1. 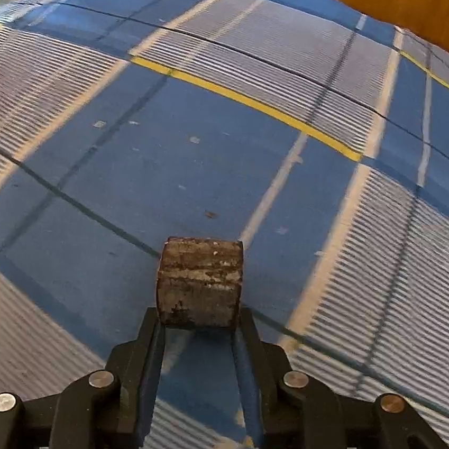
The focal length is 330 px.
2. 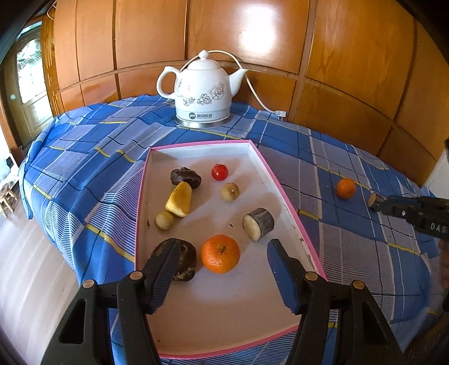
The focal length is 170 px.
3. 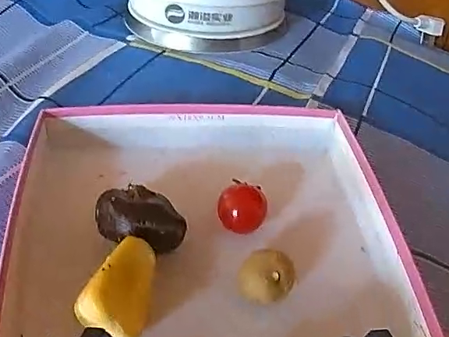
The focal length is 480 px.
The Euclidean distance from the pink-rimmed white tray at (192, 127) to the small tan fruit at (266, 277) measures 5 inches.
